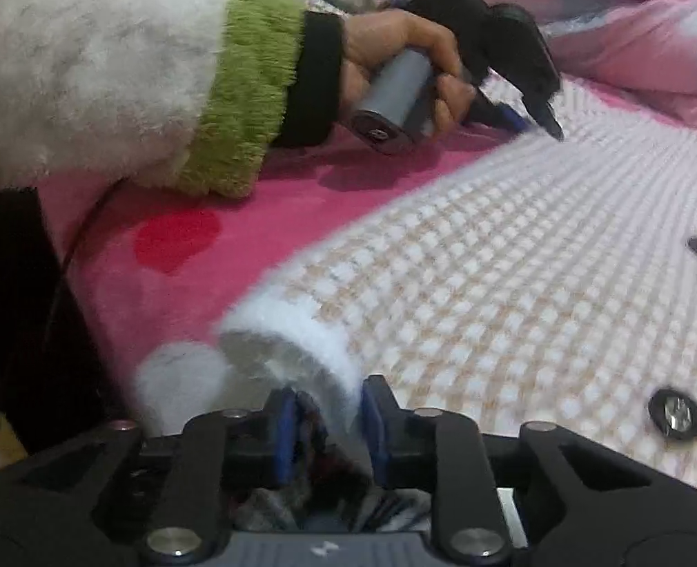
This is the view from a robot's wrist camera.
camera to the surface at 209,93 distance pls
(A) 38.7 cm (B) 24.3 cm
(B)
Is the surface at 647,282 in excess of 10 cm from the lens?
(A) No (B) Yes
(B)
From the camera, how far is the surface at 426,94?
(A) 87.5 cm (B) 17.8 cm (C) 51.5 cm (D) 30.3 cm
(D)
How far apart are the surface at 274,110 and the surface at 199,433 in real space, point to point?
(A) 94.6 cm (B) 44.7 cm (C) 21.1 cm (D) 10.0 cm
(C)
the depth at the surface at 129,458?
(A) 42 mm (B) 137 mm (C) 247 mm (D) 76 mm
(D)
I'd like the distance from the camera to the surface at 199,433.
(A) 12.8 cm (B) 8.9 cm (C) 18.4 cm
(B)
